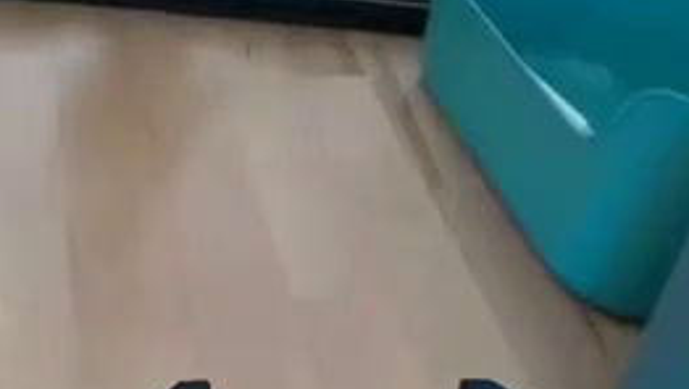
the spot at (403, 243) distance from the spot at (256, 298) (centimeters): 8.9
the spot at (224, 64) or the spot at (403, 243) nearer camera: spot at (403, 243)
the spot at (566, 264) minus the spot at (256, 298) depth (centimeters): 5.5
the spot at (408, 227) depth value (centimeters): 42.6
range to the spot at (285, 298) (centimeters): 36.3
